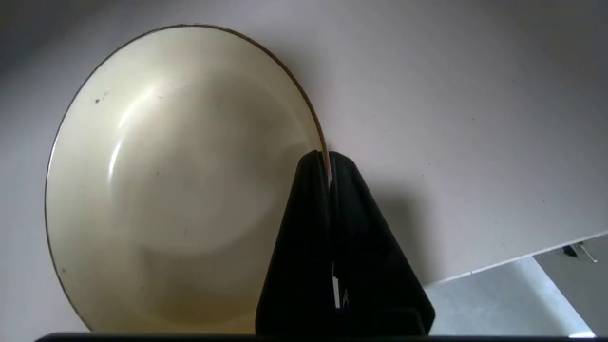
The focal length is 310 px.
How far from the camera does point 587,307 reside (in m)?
0.283

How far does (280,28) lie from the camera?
0.562 ft

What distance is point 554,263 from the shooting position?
302 mm

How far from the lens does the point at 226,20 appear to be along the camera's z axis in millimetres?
188

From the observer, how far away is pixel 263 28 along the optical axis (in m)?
0.175

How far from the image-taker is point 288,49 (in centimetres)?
16.9

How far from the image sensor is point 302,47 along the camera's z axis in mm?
166

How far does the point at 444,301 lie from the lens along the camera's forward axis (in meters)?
0.457
